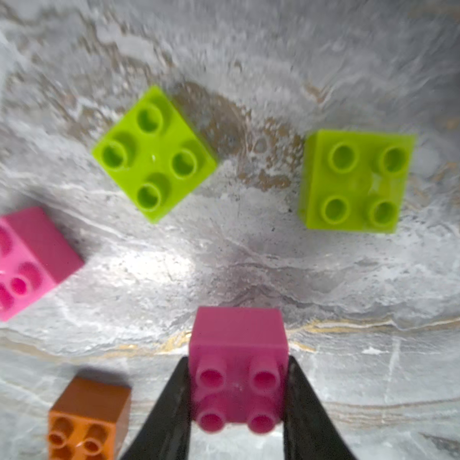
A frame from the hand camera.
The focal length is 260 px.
How about the lime brick at (152, 154), does it exceed 20 millimetres across? (Y/N) Y
